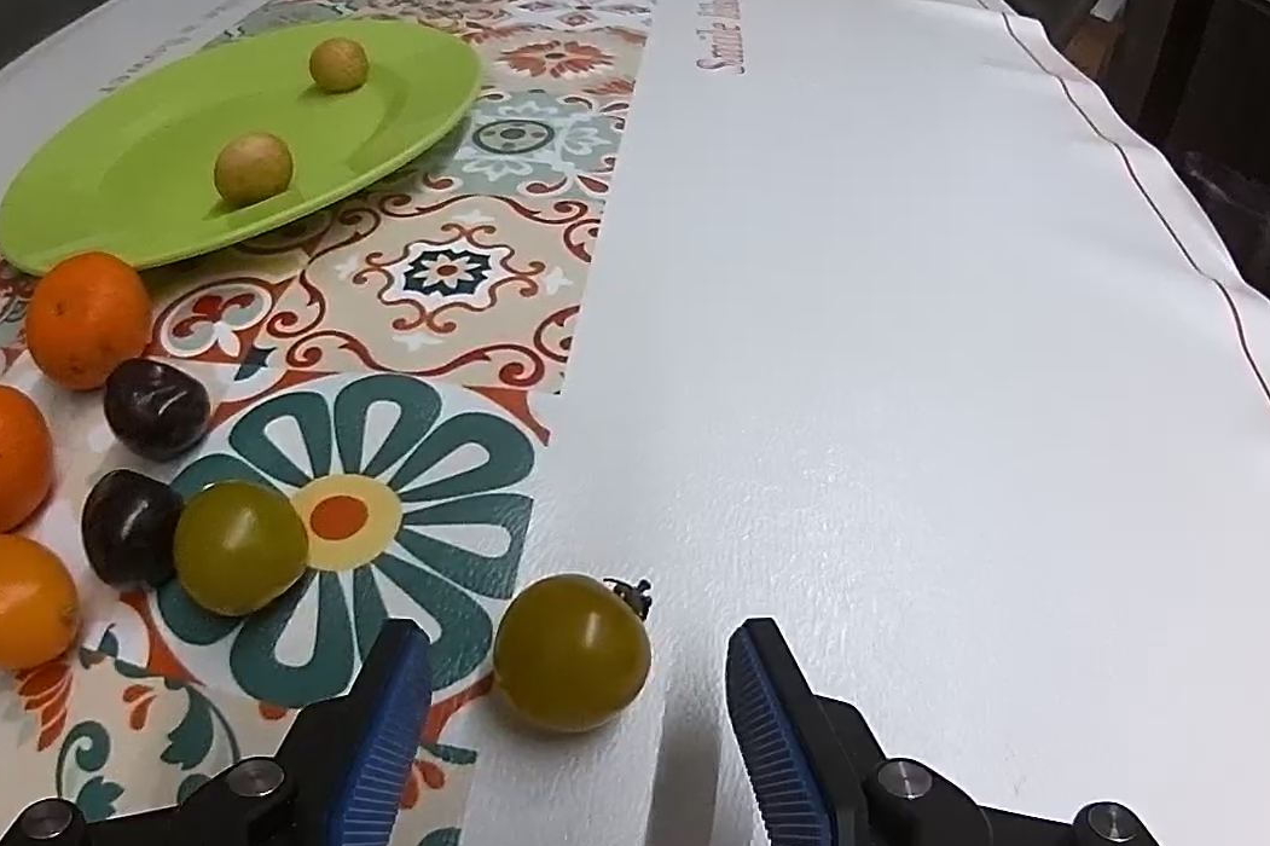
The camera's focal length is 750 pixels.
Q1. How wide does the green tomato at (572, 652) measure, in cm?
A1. Approx. 2.8 centimeters

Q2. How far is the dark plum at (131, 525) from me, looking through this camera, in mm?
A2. Approx. 136 millimeters

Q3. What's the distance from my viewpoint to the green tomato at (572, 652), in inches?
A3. Approx. 4.7 inches

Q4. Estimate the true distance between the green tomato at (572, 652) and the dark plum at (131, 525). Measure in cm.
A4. Approx. 9.6 centimeters

